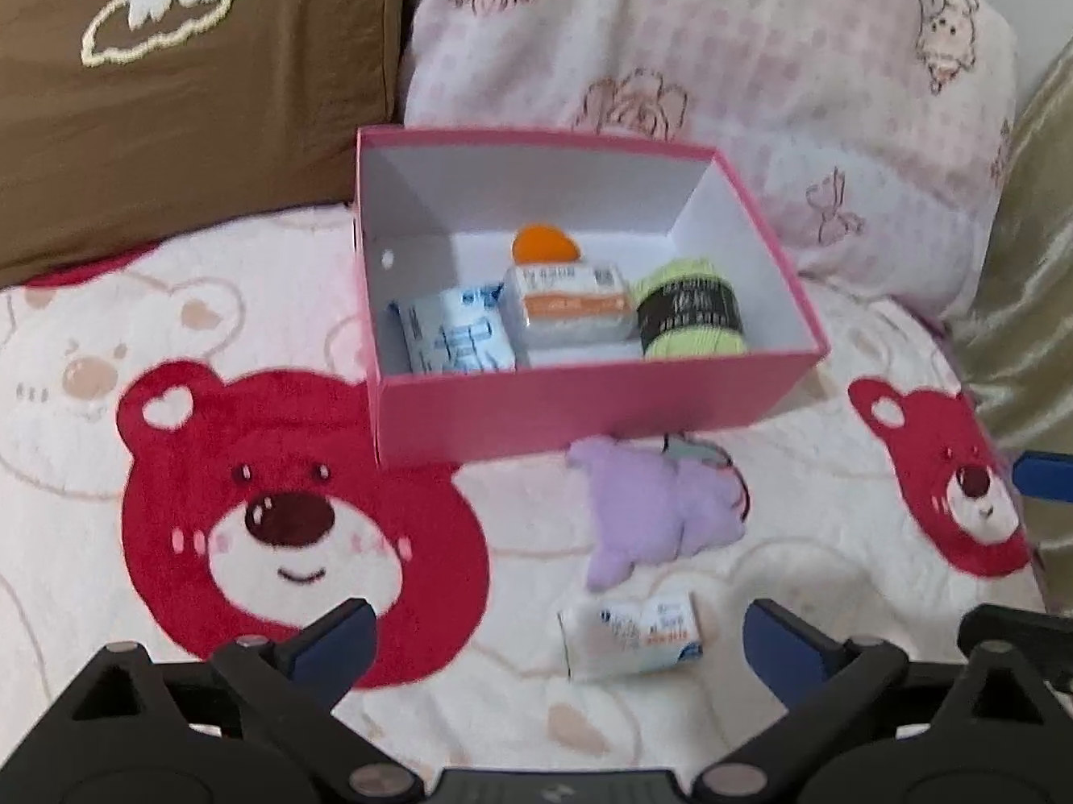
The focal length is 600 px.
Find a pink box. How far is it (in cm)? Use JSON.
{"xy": [589, 408], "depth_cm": 35.0}
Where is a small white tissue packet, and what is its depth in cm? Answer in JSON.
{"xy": [630, 635], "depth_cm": 33.5}
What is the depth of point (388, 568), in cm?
33.5
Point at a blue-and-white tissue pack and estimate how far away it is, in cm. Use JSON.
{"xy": [460, 340], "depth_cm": 39.0}
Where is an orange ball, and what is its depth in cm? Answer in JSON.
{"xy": [543, 242], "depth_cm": 43.2}
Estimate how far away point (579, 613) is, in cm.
33.4
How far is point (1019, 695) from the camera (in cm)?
6.3
